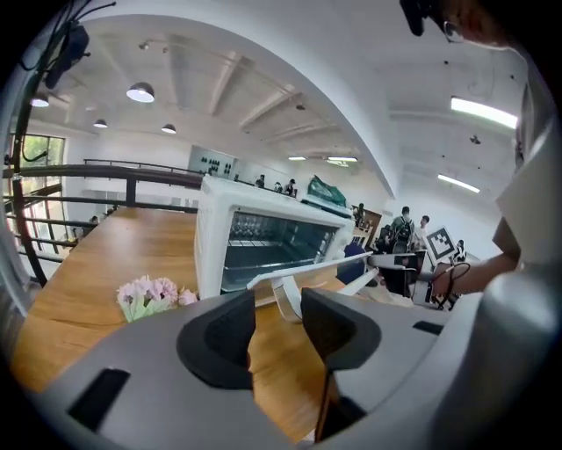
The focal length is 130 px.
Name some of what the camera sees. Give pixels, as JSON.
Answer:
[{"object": "handle post", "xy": [286, 304]}]

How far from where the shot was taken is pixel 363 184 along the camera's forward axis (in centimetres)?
452.8

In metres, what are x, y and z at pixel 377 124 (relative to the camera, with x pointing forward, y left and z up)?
(1.664, -1.710, 1.770)

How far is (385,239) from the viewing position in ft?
10.596

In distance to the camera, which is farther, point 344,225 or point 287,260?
point 287,260

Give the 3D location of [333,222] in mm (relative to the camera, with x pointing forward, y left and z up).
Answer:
(324, -137, 6)

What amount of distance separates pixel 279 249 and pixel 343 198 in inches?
12.02

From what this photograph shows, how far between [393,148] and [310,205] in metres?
3.853

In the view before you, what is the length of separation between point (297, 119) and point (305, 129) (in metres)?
0.455

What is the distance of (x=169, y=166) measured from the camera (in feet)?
13.842

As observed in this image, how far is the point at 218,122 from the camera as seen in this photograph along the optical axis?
4.434 meters

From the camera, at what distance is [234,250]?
1.340 feet

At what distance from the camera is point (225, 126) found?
15.275ft

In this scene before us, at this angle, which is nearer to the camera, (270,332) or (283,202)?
(283,202)

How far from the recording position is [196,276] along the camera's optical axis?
34.4 cm

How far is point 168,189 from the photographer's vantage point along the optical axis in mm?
4462

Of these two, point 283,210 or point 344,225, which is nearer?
point 283,210

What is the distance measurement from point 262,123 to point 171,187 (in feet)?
14.918
